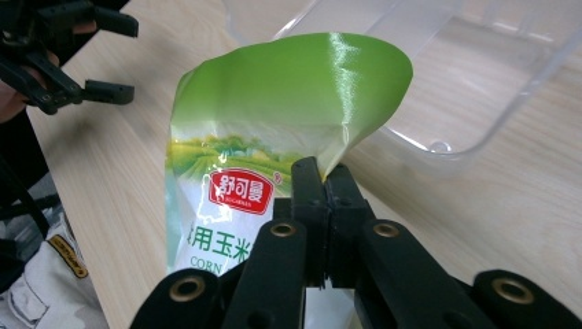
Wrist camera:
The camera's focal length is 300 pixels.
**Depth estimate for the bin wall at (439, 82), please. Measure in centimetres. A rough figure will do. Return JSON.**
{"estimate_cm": 22}

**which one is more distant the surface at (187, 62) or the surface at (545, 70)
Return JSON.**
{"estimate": "surface at (187, 62)"}

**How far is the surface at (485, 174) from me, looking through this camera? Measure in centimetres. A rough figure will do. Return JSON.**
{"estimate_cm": 18}

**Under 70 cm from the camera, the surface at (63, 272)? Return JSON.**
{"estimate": true}

